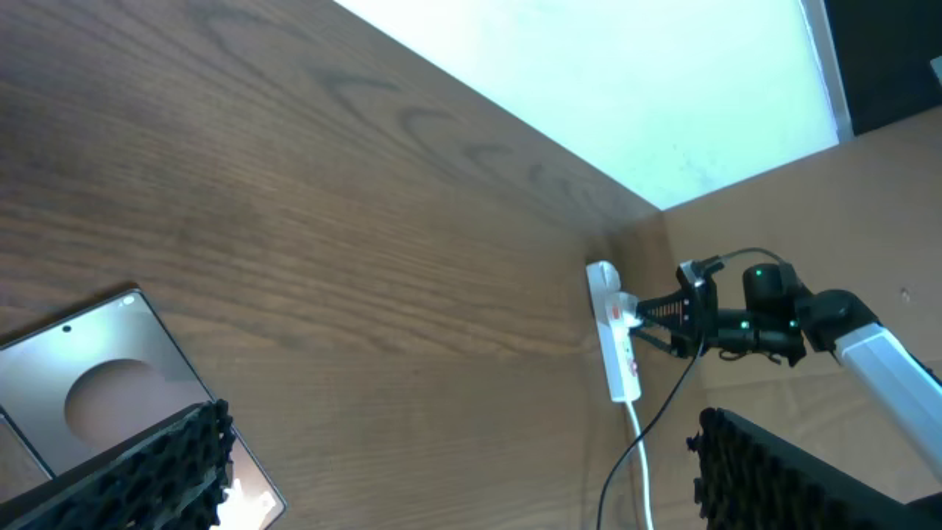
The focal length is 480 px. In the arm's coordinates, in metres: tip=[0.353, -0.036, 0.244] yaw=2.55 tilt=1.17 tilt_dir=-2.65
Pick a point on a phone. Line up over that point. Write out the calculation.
Phone: at (99, 377)
Spot straight below the gripper: (106, 483)
Error right in the image ≈ -0.021 m
Error up in the image ≈ 0.050 m
Image right, in the arm's axes = (cos(yaw), sin(yaw)) = (cos(2.55), sin(2.55)) = (-0.830, 0.558)
Image up, in the arm's axes = (-sin(yaw), cos(yaw)) = (-0.558, -0.830)
Move = error right × image right + error up × image up = -0.021 × (-0.830, 0.558) + 0.050 × (-0.558, -0.830) = (-0.010, -0.053) m
Target = tip + move = (0.353, -0.036) + (-0.010, -0.053) = (0.343, -0.089) m
Length of the move = √((-0.010)² + (-0.053)²) = 0.054 m
Lined up before the move (within 0.02 m)? 0.054 ≥ 0.02, so no
